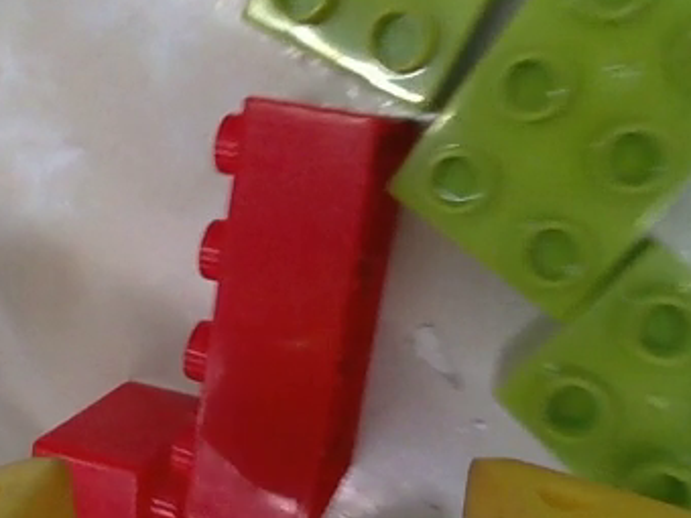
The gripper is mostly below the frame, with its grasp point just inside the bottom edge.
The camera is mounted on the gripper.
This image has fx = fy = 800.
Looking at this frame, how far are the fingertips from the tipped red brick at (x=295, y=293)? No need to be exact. 3 cm.
